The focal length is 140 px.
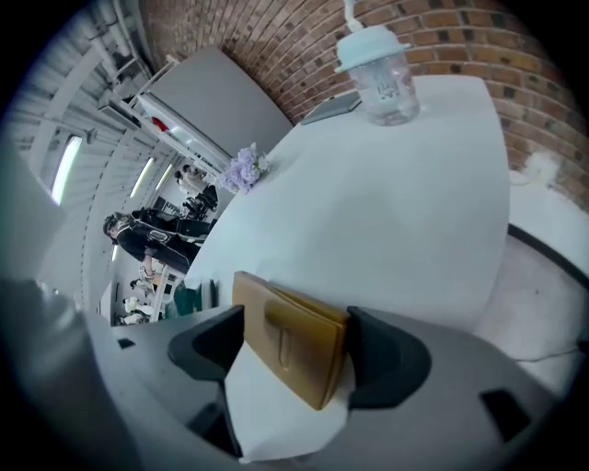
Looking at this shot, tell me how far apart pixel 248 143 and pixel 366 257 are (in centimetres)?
95.4

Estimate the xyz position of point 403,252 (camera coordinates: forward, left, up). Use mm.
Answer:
(96, -87, -12)

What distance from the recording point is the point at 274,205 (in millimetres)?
257

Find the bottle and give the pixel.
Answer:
(382, 78)

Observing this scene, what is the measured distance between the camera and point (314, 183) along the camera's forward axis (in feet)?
0.696

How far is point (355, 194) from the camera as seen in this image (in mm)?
152

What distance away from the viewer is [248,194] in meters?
0.386

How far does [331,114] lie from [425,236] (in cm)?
41.3

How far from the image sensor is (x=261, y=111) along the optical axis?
70.3 centimetres

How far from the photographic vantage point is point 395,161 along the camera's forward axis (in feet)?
0.441

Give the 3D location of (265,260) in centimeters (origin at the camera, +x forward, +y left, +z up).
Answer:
(20.0, 4.4, -3.4)

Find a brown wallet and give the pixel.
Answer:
[294,346]

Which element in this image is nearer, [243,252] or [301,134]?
[243,252]

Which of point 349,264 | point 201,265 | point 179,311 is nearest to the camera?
point 349,264

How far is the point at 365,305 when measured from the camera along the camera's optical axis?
97mm

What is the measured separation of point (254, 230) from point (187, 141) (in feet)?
3.465

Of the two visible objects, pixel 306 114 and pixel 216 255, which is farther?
pixel 306 114

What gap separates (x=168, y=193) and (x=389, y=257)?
231.51 inches

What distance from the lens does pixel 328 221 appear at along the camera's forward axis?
0.160 meters
